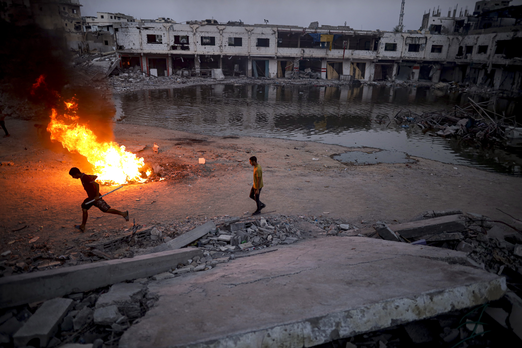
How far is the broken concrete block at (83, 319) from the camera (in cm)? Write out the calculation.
Edges: (73, 328), (92, 310)
Real size: about 25.8 cm
Size in the image = sqrt((92 - 73)^2 + (328 - 310)^2) = 26 px
Focal length: about 290 px
Depth = focal length * real size / size in the image = 290 * 25.8 / 26 = 287.8 cm
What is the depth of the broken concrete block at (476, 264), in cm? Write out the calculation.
Edges: (466, 259), (484, 267)
Real size: about 24.8 cm
Size in the image = sqrt((484 - 466)^2 + (267 - 259)^2) = 20 px
Depth = focal length * real size / size in the image = 290 * 24.8 / 20 = 359.6 cm
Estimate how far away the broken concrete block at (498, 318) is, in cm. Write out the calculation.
Edges: (485, 309), (507, 327)
Real size: about 28.7 cm
Size in the image = sqrt((507 - 485)^2 + (327 - 309)^2) = 28 px
Depth = focal length * real size / size in the image = 290 * 28.7 / 28 = 297.2 cm
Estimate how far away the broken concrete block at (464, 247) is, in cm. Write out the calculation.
Edges: (457, 244), (472, 251)
Real size: about 24.4 cm
Size in the image = sqrt((472 - 457)^2 + (251 - 244)^2) = 17 px
Depth = focal length * real size / size in the image = 290 * 24.4 / 17 = 416.2 cm
